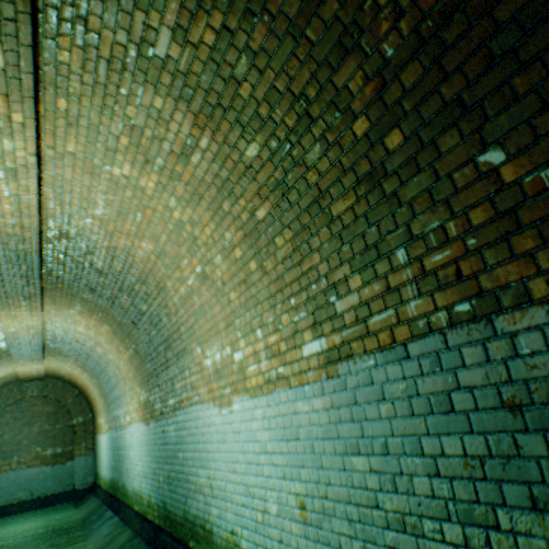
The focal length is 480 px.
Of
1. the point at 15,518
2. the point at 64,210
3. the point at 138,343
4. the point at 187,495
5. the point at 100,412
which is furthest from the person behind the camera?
the point at 15,518

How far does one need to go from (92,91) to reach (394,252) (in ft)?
9.31

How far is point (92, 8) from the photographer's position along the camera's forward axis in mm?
3058

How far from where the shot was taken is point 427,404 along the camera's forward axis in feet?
8.27

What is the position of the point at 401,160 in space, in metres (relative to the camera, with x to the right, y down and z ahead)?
(0.66, -0.59, 2.40)

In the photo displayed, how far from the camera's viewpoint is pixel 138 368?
34.1 feet

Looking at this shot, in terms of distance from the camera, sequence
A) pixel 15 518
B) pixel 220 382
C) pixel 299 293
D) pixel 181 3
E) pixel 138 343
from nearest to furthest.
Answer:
1. pixel 181 3
2. pixel 299 293
3. pixel 220 382
4. pixel 138 343
5. pixel 15 518

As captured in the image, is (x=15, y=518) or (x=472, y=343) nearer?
(x=472, y=343)

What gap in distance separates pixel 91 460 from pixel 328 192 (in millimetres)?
21227

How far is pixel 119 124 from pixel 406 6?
2.95 meters

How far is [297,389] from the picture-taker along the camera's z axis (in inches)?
154

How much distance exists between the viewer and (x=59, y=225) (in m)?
6.61

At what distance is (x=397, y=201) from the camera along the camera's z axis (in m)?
2.51

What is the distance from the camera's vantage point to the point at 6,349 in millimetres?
14444

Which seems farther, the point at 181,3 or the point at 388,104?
the point at 181,3

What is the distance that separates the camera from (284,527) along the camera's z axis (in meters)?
4.27

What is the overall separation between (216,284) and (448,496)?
3.28 metres

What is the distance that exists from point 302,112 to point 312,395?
2024 millimetres

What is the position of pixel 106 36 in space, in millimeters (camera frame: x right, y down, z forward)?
(-1185, -1680, 3277)

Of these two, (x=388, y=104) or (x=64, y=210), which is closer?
(x=388, y=104)

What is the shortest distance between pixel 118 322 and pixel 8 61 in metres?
6.77

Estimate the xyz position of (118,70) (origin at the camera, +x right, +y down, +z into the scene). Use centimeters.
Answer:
(-118, -156, 356)

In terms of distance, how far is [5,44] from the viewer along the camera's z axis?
10.7 feet
